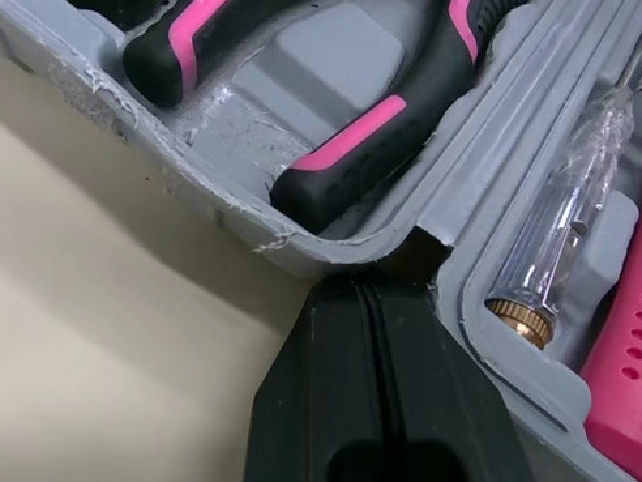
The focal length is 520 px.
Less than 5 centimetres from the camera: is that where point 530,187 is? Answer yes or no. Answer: No.
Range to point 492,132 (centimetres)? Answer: 9.2 centimetres.
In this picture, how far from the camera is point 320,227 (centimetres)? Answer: 8.1 centimetres.
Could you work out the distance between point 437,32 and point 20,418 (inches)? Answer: 3.9 inches.
